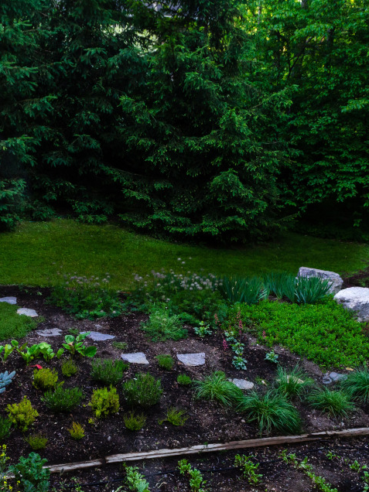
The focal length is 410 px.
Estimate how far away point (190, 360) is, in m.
4.500
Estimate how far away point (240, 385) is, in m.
4.096
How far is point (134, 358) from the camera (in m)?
4.375
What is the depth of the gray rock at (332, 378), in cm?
437.5
